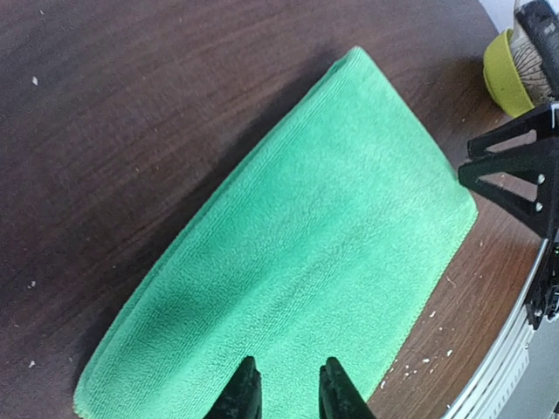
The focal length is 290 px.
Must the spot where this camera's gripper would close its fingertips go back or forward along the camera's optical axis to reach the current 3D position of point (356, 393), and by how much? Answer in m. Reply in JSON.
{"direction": "back", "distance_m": 0.025}

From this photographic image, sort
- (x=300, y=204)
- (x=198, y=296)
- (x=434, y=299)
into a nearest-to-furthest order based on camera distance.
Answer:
1. (x=198, y=296)
2. (x=300, y=204)
3. (x=434, y=299)

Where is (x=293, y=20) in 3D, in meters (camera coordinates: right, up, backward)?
(0.005, 0.137, -0.173)

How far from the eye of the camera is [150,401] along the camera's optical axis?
11.6 centimetres

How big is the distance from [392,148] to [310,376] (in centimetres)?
14.7

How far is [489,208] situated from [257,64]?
249 millimetres

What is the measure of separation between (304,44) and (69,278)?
20.1cm

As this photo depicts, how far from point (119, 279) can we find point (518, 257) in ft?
1.264

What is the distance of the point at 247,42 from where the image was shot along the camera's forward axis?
0.160 meters

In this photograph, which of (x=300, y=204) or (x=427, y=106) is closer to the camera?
(x=300, y=204)

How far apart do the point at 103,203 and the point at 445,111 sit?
0.876ft

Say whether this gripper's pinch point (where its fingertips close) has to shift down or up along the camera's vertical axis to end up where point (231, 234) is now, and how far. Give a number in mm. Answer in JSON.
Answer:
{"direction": "up", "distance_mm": 45}

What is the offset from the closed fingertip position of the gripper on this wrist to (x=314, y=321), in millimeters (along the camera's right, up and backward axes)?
(15, -4, -63)

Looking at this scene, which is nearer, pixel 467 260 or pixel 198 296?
pixel 198 296

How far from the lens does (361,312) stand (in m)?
0.167

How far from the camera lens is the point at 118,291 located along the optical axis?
131 mm

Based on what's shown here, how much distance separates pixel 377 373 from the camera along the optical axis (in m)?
0.170

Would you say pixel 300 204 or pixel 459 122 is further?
pixel 459 122

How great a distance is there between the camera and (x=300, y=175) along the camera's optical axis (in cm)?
15.1

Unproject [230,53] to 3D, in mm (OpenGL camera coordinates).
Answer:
(-34, 99, -156)

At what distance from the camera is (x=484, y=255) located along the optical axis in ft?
0.784

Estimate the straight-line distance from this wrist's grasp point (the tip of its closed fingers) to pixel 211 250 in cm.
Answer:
6.4

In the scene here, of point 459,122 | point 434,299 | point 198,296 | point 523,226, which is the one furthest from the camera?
point 523,226

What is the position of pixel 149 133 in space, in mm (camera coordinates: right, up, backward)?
(-72, 45, -139)

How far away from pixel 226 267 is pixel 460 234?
0.577 feet

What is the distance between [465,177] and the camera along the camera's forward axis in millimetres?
182

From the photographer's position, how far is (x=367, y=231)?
166mm
